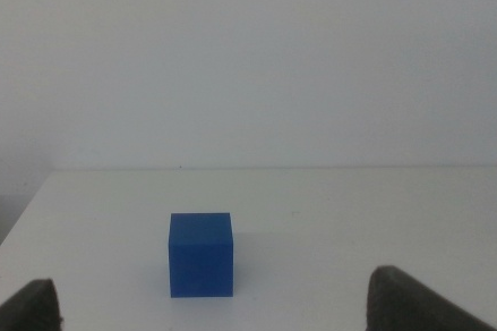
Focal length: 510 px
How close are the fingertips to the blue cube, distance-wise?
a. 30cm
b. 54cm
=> a
